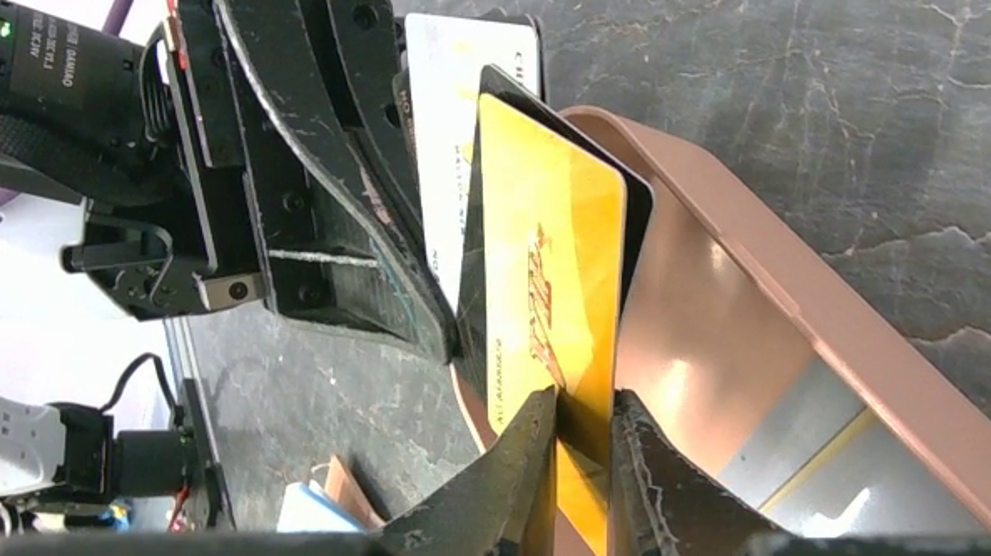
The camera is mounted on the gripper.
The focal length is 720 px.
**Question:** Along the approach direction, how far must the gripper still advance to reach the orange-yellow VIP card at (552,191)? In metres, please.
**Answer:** 0.015 m

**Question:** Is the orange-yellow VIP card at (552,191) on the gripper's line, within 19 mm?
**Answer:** No

